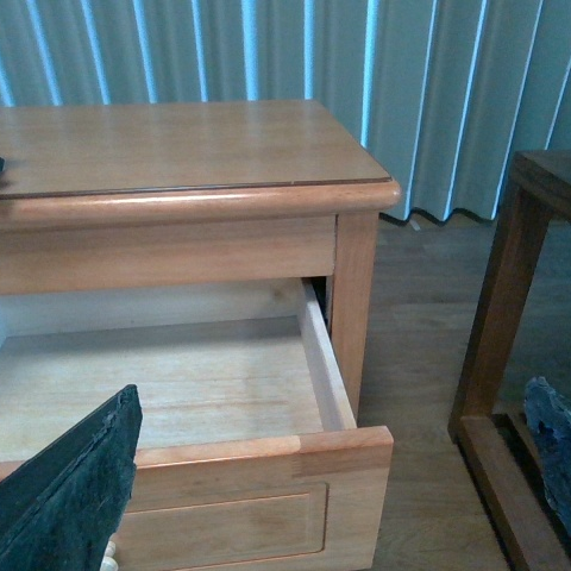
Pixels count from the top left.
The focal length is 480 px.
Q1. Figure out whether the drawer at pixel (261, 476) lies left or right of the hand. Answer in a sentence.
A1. To reach the drawer, the hand has to go left.

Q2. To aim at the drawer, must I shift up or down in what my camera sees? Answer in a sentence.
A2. Pointing the TCP at the drawer means moving it in the image down.

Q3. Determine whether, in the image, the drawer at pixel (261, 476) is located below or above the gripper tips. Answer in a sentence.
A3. In the image, the drawer at pixel (261, 476) is below the gripper tips.

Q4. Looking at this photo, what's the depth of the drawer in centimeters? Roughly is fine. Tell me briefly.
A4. Measured from the camera, the drawer is 27 cm away.

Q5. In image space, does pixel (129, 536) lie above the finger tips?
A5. No.

